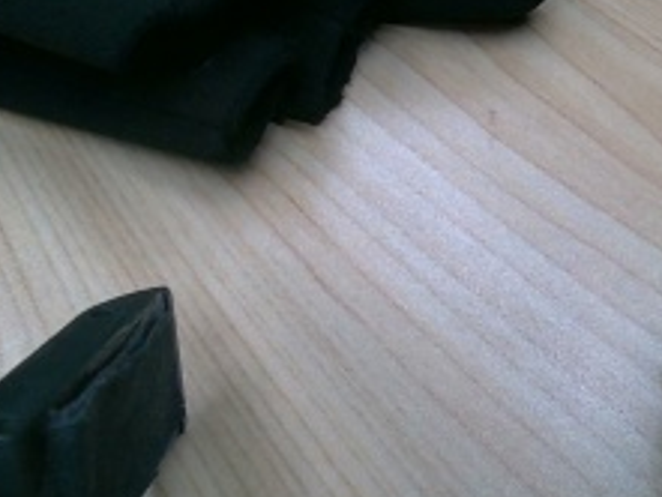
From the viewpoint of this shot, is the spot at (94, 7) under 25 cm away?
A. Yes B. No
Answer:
A. Yes
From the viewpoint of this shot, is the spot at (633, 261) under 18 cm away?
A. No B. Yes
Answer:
B. Yes
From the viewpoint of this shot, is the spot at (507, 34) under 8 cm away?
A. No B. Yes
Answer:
A. No
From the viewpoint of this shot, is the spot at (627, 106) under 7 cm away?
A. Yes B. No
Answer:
B. No
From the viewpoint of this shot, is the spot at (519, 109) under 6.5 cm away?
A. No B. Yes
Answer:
A. No
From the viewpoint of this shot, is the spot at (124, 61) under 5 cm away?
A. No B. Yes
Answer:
A. No
